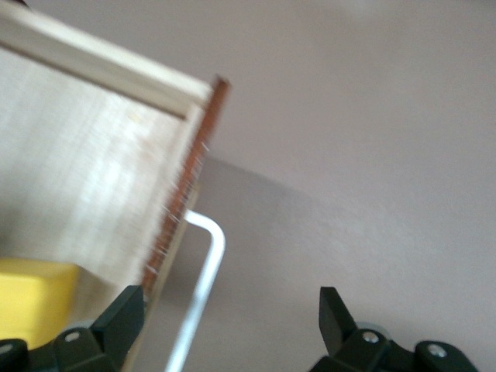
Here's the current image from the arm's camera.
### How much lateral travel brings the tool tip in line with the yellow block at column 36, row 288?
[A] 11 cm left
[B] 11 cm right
A

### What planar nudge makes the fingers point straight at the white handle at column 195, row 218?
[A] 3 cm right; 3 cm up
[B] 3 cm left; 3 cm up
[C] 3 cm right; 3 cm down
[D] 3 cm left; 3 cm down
B

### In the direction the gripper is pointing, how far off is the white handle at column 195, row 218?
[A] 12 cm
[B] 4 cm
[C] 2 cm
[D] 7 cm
D

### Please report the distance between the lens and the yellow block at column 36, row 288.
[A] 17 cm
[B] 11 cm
A

